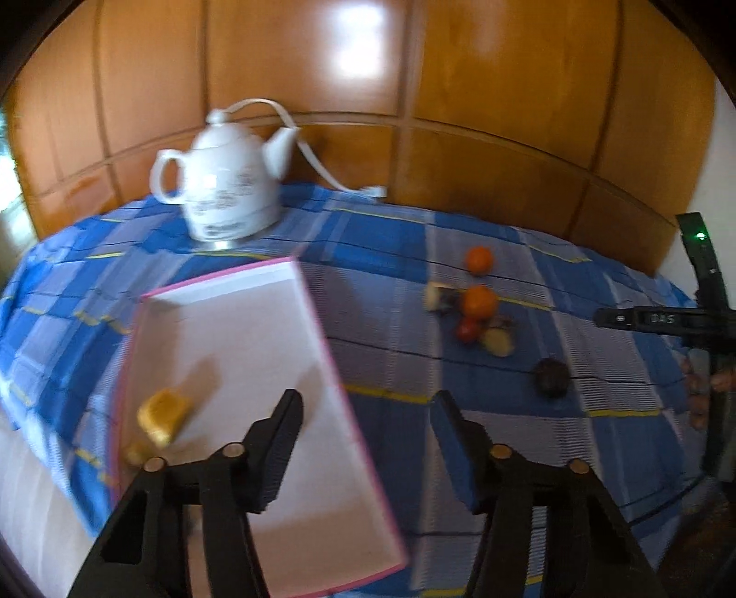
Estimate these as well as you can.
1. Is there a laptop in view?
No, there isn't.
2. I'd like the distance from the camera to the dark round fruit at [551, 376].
8.6 in
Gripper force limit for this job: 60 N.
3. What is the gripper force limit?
The gripper force limit is 60 N.
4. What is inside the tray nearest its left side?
A yellow object is in the tray near its left side.
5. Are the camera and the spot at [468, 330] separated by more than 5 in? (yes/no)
yes
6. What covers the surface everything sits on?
A blue checked cloth.
